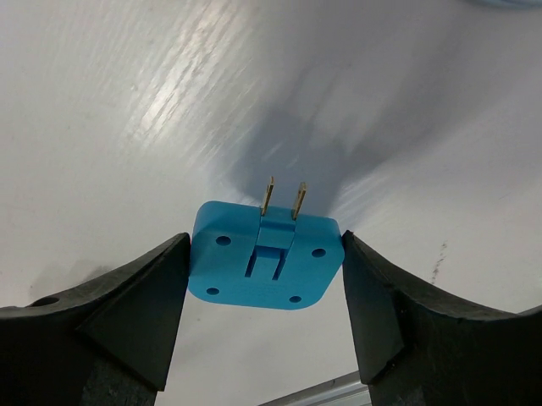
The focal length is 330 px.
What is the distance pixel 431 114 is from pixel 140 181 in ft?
0.497

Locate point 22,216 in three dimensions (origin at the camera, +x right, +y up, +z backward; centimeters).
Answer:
(-16.9, -1.0, -21.9)

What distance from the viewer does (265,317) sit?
0.832 ft

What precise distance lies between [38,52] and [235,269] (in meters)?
0.131

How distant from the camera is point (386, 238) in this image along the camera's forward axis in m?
0.187

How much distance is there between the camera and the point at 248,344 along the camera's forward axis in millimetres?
283

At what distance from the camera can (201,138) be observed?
16.3cm

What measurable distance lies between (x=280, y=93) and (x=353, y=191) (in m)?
0.062

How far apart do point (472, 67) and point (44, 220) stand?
0.255m

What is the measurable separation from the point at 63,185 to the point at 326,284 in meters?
0.163

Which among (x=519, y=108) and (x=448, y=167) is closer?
(x=519, y=108)

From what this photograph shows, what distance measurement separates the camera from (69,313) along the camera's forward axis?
65 millimetres

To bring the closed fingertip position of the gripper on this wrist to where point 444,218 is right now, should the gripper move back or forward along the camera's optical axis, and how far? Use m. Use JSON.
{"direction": "forward", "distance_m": 0.024}

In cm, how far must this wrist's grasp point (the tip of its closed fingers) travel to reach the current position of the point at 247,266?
1.3

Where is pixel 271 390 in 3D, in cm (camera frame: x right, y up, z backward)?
(-0.6, -19.2, -33.5)

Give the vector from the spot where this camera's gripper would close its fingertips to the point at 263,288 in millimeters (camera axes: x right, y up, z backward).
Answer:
(-1, -21, -3)

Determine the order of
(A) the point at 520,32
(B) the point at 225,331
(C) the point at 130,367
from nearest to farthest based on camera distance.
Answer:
(C) the point at 130,367
(A) the point at 520,32
(B) the point at 225,331

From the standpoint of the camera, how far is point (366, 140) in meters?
0.152

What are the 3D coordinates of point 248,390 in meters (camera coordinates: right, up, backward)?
(-0.030, -0.196, -0.343)

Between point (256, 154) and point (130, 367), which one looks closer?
point (130, 367)

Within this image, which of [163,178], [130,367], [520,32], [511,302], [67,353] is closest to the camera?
[67,353]

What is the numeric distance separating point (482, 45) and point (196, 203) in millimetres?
152

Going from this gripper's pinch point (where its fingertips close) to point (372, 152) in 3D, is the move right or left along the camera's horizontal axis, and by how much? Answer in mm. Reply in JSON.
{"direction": "right", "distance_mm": 49}

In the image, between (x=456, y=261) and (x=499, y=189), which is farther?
(x=456, y=261)

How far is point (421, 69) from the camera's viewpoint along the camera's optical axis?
13.0 centimetres

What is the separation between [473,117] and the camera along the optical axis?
0.139 meters

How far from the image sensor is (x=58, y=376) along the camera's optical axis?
0.208 feet
